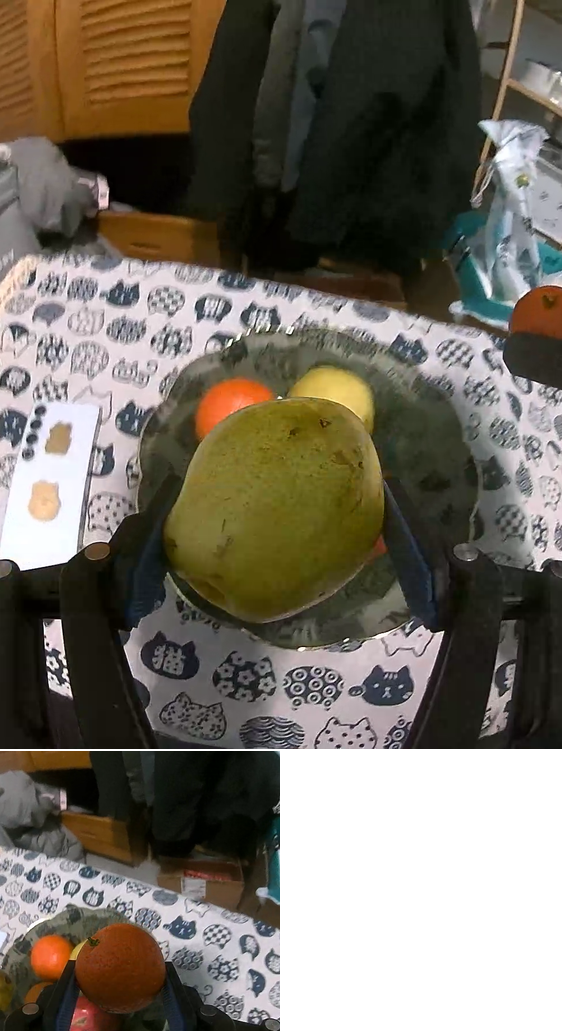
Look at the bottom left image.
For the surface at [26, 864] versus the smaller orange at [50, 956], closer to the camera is the smaller orange at [50, 956].
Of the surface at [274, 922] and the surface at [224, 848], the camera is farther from the surface at [224, 848].
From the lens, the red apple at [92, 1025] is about 200 mm away.
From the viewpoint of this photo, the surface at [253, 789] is 422 mm away.
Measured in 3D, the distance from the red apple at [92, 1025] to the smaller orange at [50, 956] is 109 mm.
